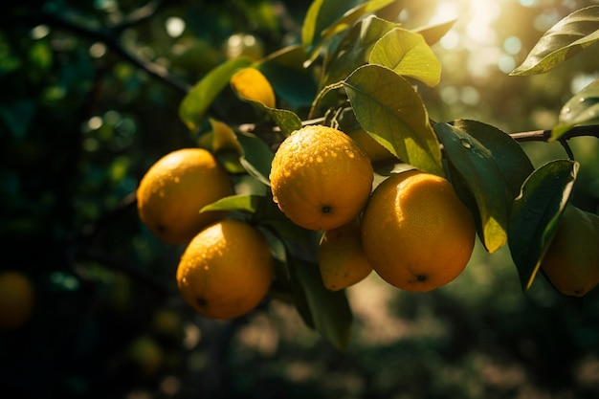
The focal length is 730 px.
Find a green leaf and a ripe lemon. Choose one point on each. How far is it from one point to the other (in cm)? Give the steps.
Green leaf: pixel (539, 215), depth ≈ 44.1 cm
Ripe lemon: pixel (417, 232), depth ≈ 45.8 cm
Gap across the image ≈ 7.1 cm
Depth gap = 45.8 − 44.1 = 1.7 cm
Straight-line distance = √(gap across the image² + depth gap²) = √(7.1² + 1.7²) = 7.3 cm
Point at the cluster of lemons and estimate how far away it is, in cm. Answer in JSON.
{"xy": [309, 200], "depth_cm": 45.9}
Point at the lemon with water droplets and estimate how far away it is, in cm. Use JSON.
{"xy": [321, 178], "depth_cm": 45.6}
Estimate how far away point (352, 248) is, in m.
0.51
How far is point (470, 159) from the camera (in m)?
0.45
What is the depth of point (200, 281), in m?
0.54
